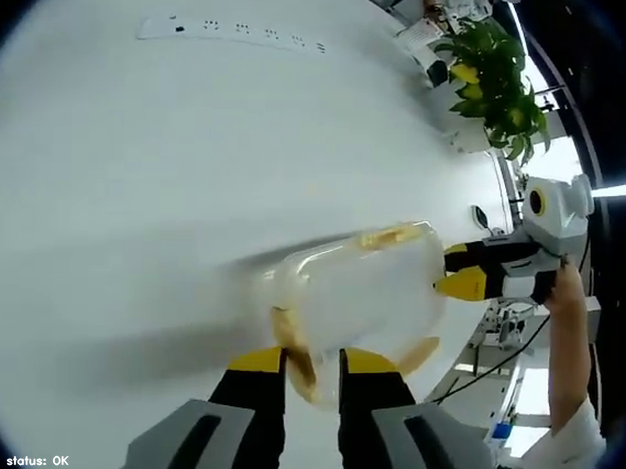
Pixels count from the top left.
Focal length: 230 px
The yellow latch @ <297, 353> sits 0.106m from the camera.
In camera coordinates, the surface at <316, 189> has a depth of 0.225m.
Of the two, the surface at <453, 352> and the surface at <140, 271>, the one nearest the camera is the surface at <140, 271>.
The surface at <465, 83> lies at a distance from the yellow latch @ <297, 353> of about 0.532m.
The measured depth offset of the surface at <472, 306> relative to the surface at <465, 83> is 0.130m.
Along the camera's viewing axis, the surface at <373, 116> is 0.309m out.
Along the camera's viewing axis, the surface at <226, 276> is 0.164m out.
